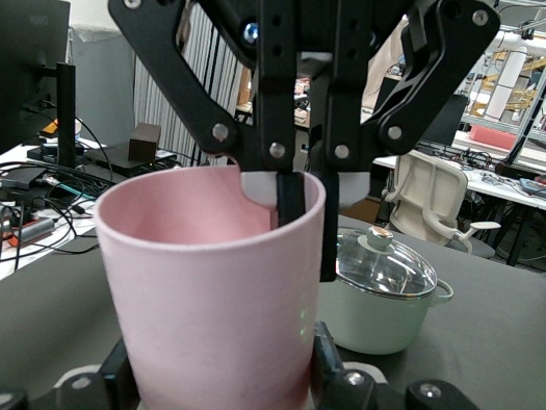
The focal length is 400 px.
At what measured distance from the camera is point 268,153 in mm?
132

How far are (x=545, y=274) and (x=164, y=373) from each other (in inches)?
55.18

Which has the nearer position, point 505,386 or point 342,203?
point 342,203

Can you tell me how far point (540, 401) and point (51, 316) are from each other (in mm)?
823

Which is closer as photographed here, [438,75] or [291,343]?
[291,343]

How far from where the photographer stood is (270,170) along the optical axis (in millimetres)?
136

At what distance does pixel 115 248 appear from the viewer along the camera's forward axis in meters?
0.093

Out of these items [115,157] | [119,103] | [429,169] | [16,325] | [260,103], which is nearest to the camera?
[260,103]

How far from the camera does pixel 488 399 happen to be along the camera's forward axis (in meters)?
0.676

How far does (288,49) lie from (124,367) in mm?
115

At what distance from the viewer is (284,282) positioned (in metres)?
0.099

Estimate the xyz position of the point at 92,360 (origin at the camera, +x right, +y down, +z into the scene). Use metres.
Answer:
(-0.256, 0.220, 0.555)

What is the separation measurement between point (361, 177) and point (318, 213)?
1.82 inches

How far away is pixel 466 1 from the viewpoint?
0.460ft

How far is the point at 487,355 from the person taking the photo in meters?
0.787

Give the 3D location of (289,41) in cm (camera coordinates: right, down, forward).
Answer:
(0.5, -5.1, 12.6)

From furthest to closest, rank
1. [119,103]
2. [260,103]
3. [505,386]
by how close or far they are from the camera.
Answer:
[119,103]
[505,386]
[260,103]

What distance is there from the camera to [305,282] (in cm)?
10.7

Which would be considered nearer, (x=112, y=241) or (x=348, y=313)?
(x=112, y=241)

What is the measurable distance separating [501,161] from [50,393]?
2.874m

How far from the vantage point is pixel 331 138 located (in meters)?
0.140

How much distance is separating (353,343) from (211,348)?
62.9 cm

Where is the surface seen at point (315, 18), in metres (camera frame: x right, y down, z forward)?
(0.014, -0.060, 0.129)
